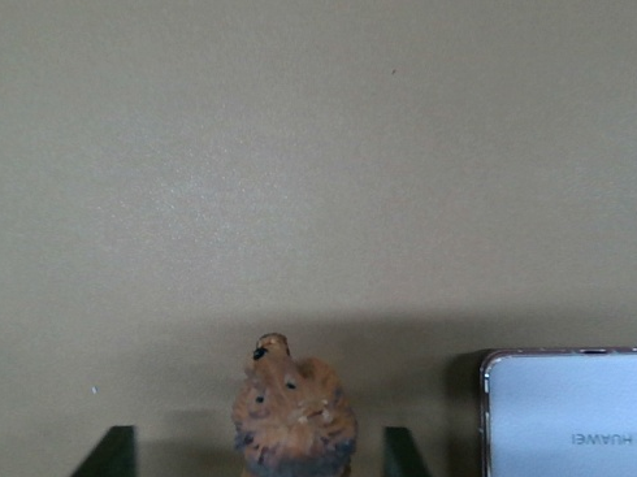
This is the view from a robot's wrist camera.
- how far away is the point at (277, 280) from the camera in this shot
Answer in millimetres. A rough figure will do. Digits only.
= 191
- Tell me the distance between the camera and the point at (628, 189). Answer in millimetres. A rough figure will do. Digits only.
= 196
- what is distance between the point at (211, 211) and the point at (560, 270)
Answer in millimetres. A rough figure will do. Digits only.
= 134
